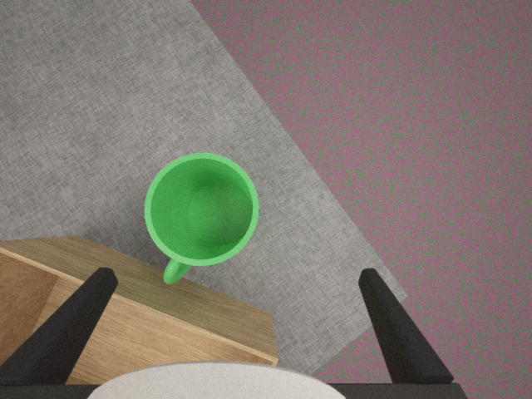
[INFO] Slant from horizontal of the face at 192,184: 89 deg
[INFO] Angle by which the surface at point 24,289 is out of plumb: 0 deg
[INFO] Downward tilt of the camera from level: 84 deg
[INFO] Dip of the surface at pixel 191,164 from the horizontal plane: 89 deg
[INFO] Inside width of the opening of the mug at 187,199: 3 inches
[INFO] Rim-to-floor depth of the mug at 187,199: 4 inches
